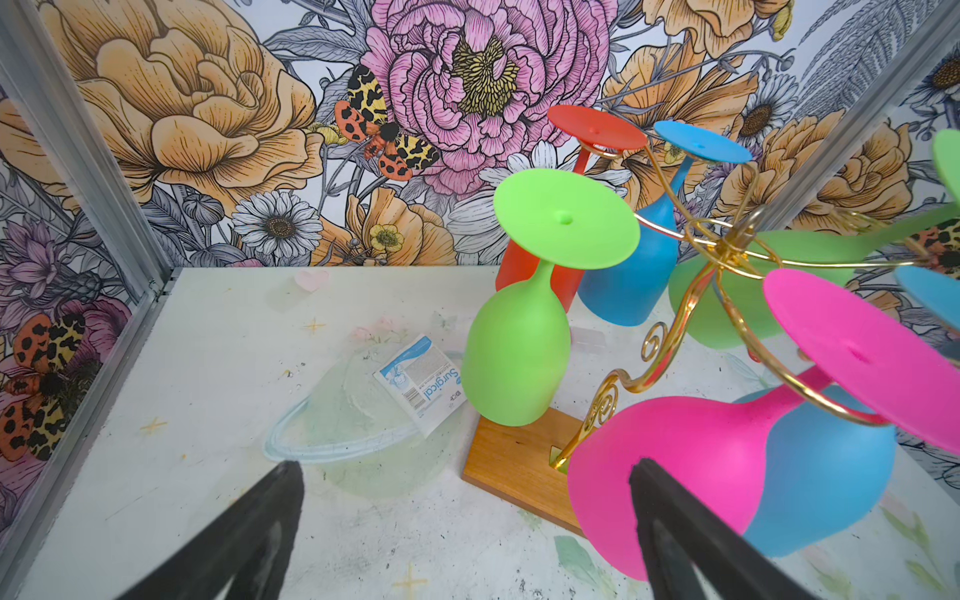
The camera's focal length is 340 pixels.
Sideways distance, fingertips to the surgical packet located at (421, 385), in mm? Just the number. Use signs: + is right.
-66
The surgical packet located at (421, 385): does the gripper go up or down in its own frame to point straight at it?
down
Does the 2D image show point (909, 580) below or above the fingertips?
below
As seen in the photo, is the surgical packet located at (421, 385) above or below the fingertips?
above
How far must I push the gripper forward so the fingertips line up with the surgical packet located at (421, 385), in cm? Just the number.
29.4
